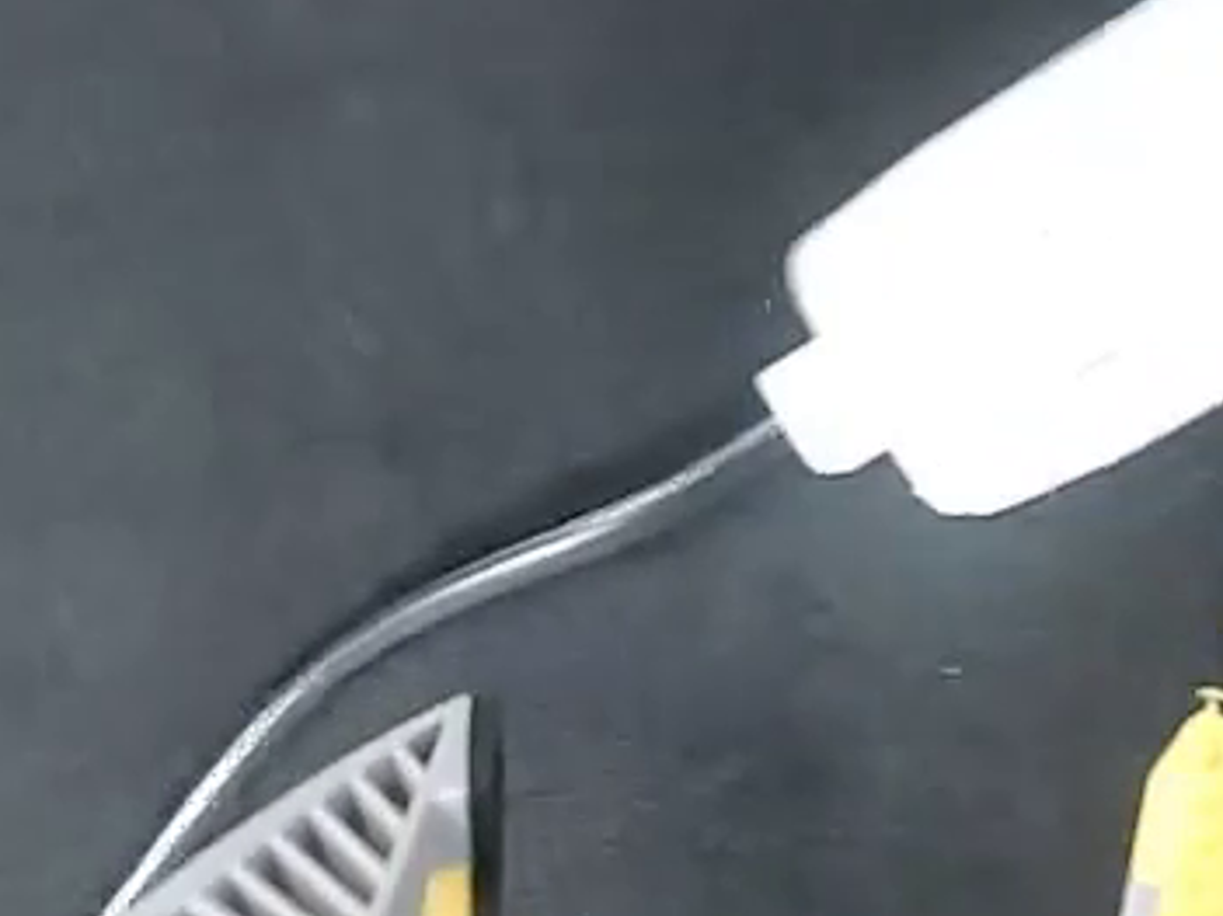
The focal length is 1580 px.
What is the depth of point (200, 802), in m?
0.179
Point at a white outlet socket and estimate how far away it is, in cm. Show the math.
Location: (1106, 245)
Edges: (998, 95), (1184, 422)
Apparent span = sqrt((1184 - 998)^2 + (422 - 95)^2) = 376 px
Actual span: about 3.3 cm
Distance from the camera = focal length * actual span / apparent span = 1580 * 3.3 / 376 = 13.9 cm
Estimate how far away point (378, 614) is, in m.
0.170
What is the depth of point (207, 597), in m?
0.170
